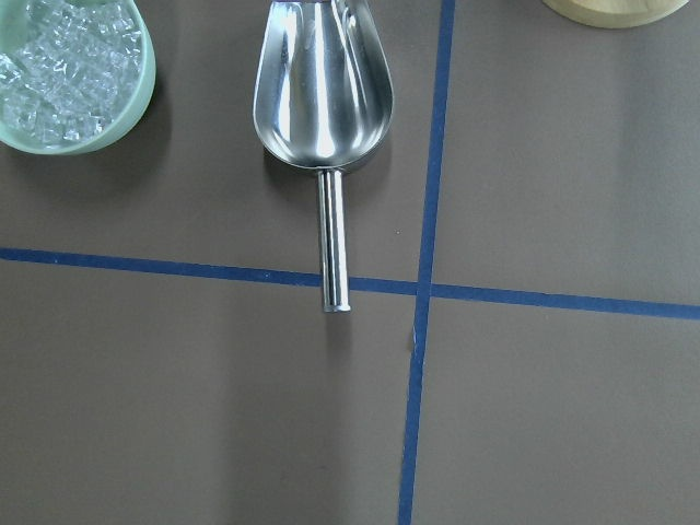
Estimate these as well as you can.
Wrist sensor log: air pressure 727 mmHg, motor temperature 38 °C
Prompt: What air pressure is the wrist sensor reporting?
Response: 727 mmHg

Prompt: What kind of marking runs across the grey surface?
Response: Crossing blue lines

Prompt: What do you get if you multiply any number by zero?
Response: Multiplying any number by zero always gives zero.

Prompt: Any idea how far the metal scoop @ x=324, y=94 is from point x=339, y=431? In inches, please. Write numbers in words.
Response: Ten inches.

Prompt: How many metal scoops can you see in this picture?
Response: Just one

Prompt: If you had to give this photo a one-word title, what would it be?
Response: Scoop

